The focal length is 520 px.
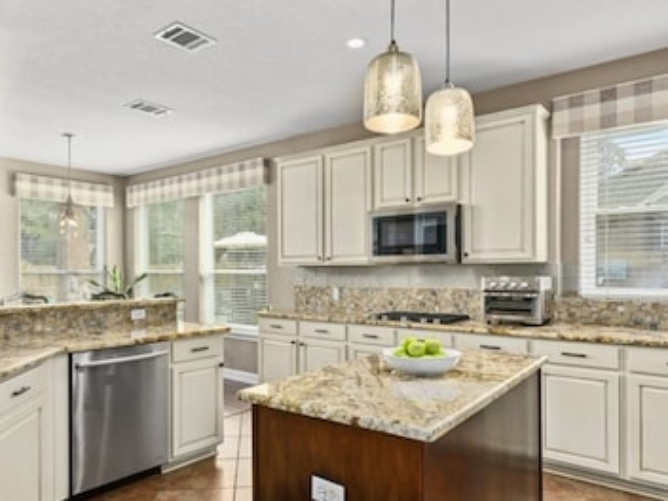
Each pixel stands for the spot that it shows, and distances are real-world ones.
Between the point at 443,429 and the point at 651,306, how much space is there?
2.67 m

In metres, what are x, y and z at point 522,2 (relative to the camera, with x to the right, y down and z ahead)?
(0.95, -1.26, 2.77)

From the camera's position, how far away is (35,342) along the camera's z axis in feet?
9.19

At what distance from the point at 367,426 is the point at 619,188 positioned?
117 inches

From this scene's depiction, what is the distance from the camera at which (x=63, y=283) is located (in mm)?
6390

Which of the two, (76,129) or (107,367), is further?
(76,129)

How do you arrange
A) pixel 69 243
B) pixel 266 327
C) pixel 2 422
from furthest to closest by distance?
pixel 69 243
pixel 266 327
pixel 2 422

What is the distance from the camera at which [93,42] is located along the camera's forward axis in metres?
3.07

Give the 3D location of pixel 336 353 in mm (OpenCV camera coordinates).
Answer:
(12, 837, 4109)

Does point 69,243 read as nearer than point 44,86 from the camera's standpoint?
No

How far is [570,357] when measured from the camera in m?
3.12

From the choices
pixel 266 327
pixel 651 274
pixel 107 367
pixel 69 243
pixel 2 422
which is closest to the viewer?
pixel 2 422

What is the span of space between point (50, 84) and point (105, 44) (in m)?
0.92

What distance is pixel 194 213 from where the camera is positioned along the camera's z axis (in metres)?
6.26

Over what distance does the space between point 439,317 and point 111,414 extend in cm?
236

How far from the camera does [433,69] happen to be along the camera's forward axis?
3.63m

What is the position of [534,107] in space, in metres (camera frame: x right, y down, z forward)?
(1.32, -0.95, 3.60)

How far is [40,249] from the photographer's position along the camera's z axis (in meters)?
6.19

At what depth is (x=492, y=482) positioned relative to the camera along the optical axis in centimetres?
175

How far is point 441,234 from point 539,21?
4.85 feet

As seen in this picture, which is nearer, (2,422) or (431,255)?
(2,422)

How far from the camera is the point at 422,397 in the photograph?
5.27ft

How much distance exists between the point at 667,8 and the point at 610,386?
2046 millimetres
